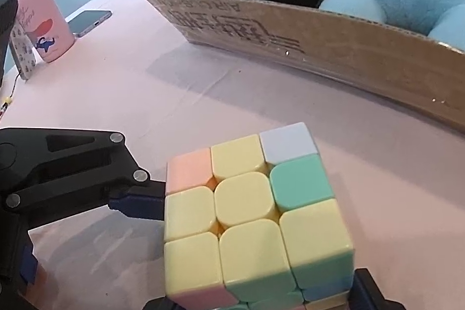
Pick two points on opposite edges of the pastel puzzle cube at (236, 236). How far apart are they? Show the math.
Physical size ~ 5.6 cm
Opposite edges: (164, 256), (339, 209)
Size in pixels = sqrt((339 - 164)**2 + (256 - 209)**2) = 181 px
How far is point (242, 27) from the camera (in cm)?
17.3
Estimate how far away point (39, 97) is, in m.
0.28
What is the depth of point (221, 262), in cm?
8.6
